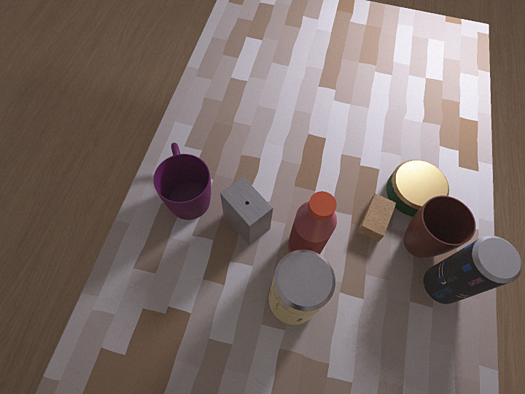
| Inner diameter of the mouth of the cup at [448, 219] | 6 cm |
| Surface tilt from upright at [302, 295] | 90° |
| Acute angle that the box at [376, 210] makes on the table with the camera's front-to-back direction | 23° |
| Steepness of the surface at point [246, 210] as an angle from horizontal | 0° |
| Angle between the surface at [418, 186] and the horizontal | 0° |
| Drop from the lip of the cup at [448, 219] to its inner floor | 9 cm |
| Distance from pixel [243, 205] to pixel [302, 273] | 13 cm |
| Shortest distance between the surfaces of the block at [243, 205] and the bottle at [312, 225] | 3 cm |
